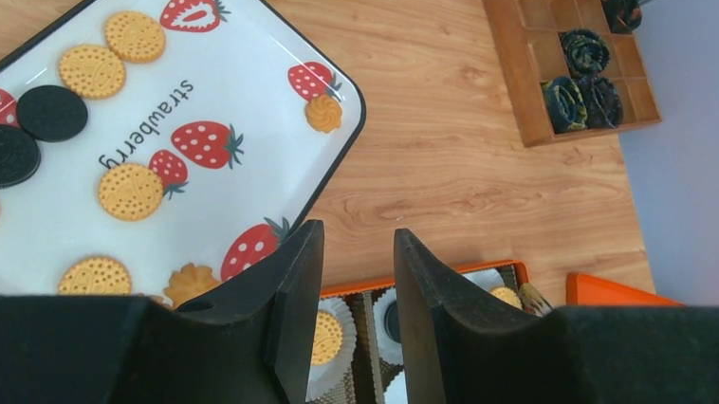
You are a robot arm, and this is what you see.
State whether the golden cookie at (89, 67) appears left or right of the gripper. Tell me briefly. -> left
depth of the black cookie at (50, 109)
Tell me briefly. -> 12.6 inches from the camera.
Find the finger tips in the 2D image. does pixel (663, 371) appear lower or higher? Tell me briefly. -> In the 2D image, pixel (663, 371) appears lower than the finger tips.
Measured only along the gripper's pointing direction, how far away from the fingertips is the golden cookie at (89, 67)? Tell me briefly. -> Approx. 8.1 inches.
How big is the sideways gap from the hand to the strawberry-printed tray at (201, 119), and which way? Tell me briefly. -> Estimate: 6.0 inches to the left.
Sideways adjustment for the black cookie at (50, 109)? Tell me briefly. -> Approximately 9.7 inches to the left.
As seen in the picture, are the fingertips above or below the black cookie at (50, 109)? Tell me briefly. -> The fingertips appear below the black cookie at (50, 109) in the picture.
